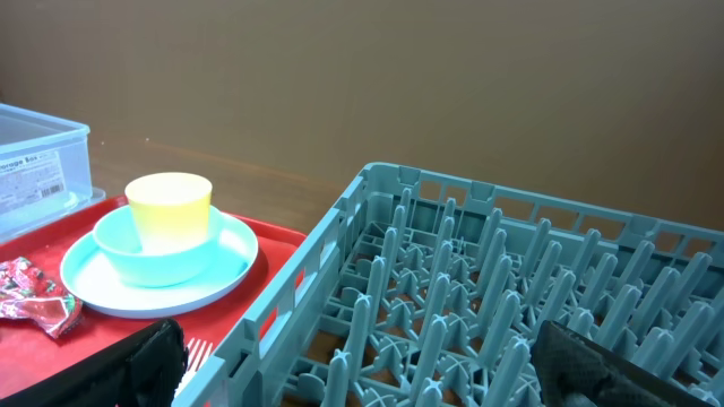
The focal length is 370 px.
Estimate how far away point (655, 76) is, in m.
0.463
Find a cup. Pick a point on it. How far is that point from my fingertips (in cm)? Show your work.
Where the fingertips would meet: pixel (357, 336), depth ~ 9.5 cm
Cup: pixel (170, 196), depth ~ 36.5 cm
Forward = object depth - fingertip depth = 36.5 - 9.5 = 27.0 cm
Right of the fingertips ~ -18.8 cm
Down from the fingertips ~ -4.1 cm
Straight-line distance = sqrt(forward**2 + right**2 + down**2) = sqrt(27.0**2 + (-18.8)**2 + (-4.1)**2) = 33.2 cm
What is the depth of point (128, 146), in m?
0.695
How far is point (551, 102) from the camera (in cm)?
50.8
